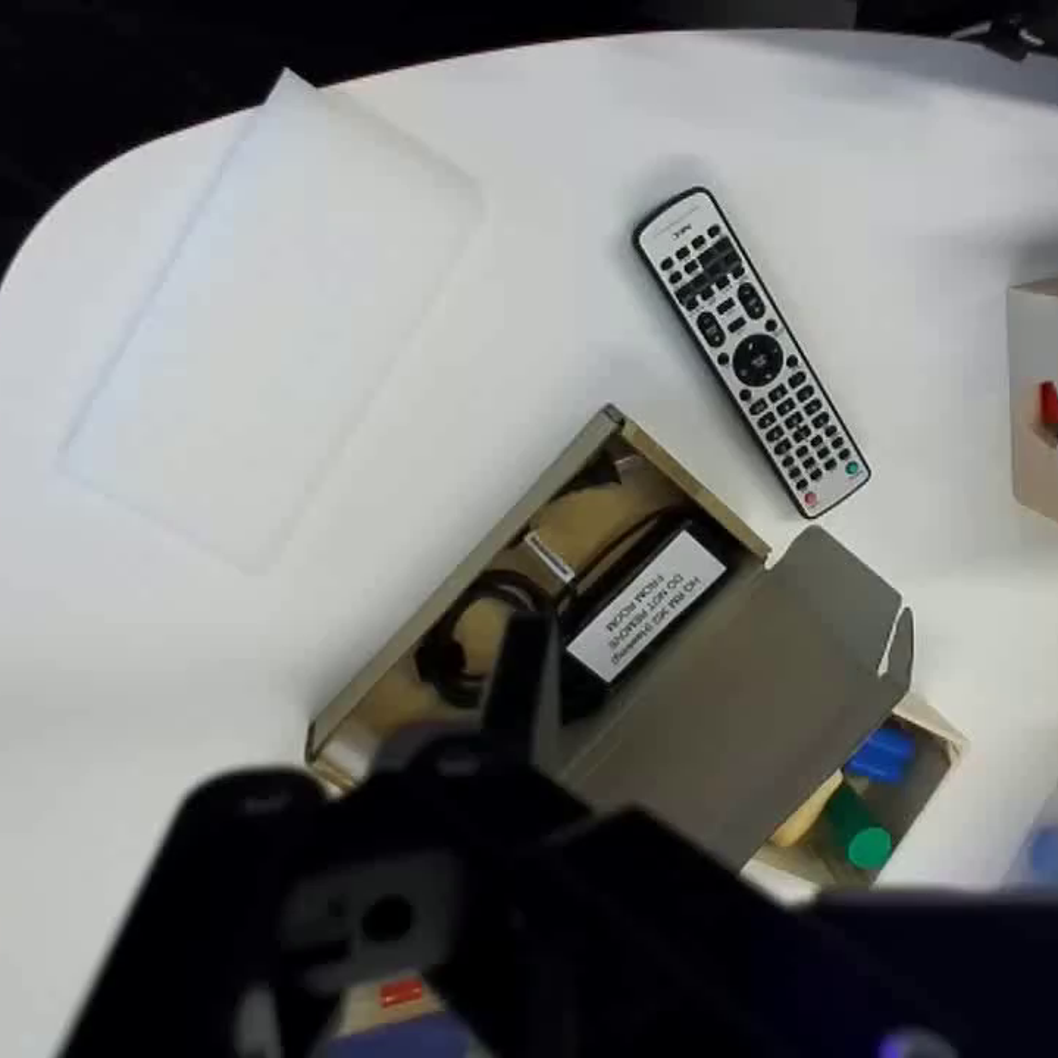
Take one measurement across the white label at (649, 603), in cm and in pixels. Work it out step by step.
Physical size ≈ 9.8 cm
Endpoints: (587, 666), (705, 548)
Size in the image = √((705 − 587)² + (666 − 548)²) = 167 px
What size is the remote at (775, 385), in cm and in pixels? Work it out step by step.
Physical size ≈ 20.5 cm
Endpoints: (664, 204), (843, 497)
Size in the image = √((843 − 664)² + (497 − 204)²) = 343 px
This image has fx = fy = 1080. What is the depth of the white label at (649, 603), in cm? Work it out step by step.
Depth = focal length × physical size ÷ size in the image = 1080 × 9.8 ÷ 167 = 63.4 cm
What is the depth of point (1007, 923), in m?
0.09
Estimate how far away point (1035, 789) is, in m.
0.79
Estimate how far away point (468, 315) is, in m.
0.58
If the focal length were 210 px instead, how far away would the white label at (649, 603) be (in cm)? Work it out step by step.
Depth = focal length × physical size ÷ size in the image = 210 × 9.8 ÷ 167 = 12.3 cm
